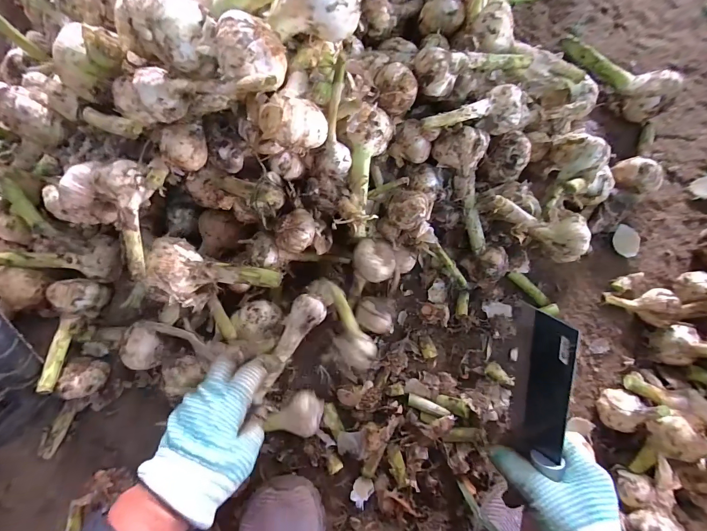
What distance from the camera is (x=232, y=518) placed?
0.38m

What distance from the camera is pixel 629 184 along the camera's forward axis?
1.363 ft

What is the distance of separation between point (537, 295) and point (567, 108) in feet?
0.73

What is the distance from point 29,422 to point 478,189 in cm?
59.7

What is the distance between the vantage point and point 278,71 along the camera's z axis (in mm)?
243

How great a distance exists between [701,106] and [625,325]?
0.33 m

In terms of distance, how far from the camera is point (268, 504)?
0.35 meters

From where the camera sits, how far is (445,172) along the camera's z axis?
0.37 meters

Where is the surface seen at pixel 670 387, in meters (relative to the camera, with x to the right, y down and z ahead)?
(0.377, 0.145, 0.395)

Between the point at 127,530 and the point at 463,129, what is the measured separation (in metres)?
0.42

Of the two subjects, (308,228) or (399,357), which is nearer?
(308,228)

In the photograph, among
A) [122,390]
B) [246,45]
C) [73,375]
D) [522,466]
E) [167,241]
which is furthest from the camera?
[122,390]

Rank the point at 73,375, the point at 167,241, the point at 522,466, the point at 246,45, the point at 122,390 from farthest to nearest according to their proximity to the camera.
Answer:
the point at 122,390, the point at 73,375, the point at 167,241, the point at 522,466, the point at 246,45

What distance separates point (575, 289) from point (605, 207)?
11.0cm

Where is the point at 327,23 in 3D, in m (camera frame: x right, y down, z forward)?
(-0.020, -0.184, 0.253)

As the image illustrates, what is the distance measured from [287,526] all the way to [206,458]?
177 mm

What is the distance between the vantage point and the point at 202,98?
239 millimetres

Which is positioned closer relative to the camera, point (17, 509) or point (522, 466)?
point (522, 466)

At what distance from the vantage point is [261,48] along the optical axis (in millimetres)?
224

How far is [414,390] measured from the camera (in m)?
0.40

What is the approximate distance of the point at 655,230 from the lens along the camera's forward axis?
45.0 centimetres

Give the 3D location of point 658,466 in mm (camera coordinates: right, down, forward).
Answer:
(329, 216, 358)

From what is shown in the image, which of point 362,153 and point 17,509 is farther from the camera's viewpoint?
point 17,509
